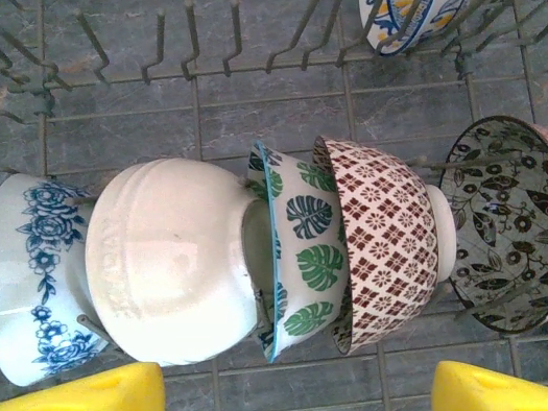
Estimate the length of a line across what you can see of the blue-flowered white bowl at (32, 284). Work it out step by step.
Real size ~ 10.3 cm
Edge pixels: (28, 175), (51, 375)
Size in pixels = sqrt((51 - 28)**2 + (375 - 175)**2) = 201 px
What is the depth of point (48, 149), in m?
0.319
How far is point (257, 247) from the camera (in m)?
0.194
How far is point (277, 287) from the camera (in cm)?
17.3
